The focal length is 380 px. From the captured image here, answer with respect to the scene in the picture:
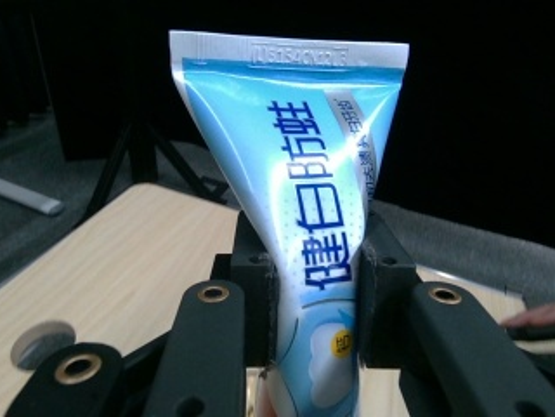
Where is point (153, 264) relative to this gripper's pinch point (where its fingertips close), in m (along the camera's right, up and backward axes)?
(-0.142, -0.053, -0.292)

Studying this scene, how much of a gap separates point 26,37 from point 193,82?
2429 millimetres

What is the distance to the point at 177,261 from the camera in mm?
414

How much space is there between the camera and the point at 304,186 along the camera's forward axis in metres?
0.08

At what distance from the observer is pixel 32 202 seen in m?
1.47

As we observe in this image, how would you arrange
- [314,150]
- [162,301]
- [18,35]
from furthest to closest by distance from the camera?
[18,35], [162,301], [314,150]

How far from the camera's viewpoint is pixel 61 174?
170.2cm

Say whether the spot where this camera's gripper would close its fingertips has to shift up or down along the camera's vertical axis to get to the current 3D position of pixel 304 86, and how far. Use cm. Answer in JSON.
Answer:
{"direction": "up", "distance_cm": 3.8}

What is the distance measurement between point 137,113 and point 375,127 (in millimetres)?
1459

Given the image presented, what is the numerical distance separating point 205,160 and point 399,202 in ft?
3.15

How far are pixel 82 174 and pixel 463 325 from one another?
1908 mm

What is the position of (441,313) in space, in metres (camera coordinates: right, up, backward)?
(0.028, -0.018, -0.065)

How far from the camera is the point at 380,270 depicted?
0.07 meters

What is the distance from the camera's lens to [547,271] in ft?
4.69

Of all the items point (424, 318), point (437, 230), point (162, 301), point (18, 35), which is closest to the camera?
point (424, 318)

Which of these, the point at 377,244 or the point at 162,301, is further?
the point at 162,301

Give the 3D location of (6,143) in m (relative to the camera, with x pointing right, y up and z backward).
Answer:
(-1.371, 0.329, -1.868)

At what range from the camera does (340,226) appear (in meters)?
0.08

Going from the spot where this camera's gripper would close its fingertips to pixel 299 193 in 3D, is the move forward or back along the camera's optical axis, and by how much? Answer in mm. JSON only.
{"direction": "back", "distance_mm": 30}

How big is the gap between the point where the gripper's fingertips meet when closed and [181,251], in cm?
33.8

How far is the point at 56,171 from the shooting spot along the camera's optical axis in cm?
171.4

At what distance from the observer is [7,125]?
2.00 metres

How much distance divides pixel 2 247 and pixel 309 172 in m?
1.58

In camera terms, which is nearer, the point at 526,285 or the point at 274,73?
the point at 274,73

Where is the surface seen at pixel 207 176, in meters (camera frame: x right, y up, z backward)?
(-0.327, 0.150, -1.752)

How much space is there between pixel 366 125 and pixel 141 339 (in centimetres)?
31.2

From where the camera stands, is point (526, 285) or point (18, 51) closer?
point (526, 285)
